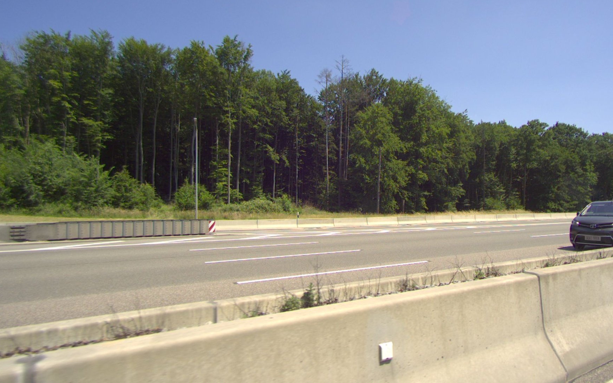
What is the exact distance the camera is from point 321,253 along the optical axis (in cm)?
1179

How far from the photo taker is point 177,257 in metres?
11.4

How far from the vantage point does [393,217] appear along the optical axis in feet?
113

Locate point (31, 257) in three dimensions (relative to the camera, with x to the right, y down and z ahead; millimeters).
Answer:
(-9270, 2130, 12072)

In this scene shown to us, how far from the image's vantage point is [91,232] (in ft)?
62.0

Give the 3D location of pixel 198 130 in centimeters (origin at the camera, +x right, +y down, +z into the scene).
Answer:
(-2126, -1149, 6943)

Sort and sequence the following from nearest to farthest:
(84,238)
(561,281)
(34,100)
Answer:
(561,281) < (84,238) < (34,100)

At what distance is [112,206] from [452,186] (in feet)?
215

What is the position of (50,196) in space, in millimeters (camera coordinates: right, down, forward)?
(-27547, 539, 38522)

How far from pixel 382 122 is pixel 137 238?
45.7 m

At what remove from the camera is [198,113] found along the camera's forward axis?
69.5 m

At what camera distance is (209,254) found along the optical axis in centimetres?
1186

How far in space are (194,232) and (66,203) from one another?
25.2 metres

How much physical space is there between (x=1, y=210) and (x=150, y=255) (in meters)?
34.9

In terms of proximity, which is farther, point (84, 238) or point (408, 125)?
point (408, 125)

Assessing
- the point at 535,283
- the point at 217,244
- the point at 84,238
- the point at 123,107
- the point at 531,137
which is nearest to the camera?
the point at 535,283

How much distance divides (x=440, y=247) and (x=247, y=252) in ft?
23.8

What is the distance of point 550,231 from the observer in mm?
20258

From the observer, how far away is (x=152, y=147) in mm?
72615

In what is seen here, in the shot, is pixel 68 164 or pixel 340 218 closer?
pixel 340 218

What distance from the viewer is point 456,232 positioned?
20.3m

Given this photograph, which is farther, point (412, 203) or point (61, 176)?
point (412, 203)

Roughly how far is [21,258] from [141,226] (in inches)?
332
